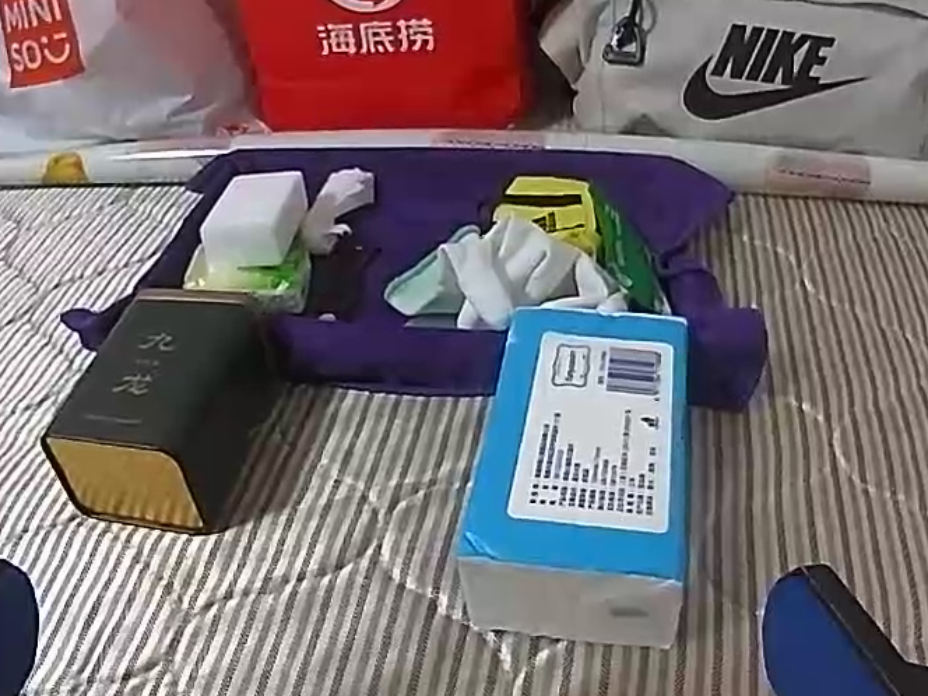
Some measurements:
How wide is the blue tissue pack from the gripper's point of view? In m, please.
0.089
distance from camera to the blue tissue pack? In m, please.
0.348
